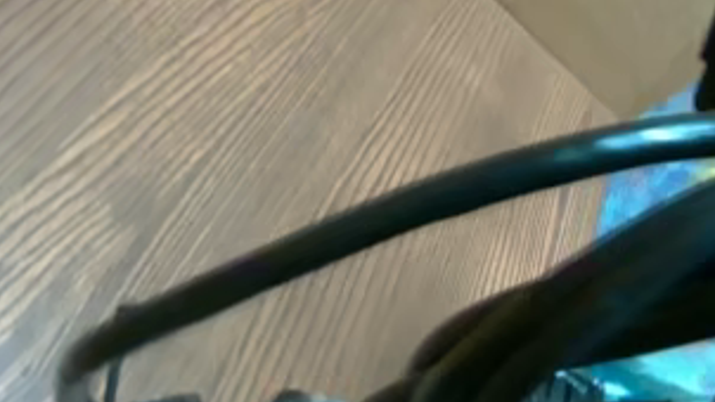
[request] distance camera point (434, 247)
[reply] 64.8 cm
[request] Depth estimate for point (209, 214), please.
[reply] 53.8 cm
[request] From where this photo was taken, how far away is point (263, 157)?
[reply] 58.7 cm
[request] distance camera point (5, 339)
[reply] 43.0 cm
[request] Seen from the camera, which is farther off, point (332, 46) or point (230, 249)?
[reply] Point (332, 46)
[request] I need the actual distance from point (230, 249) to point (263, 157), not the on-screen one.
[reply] 8.6 cm
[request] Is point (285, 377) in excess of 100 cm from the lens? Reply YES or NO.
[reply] NO
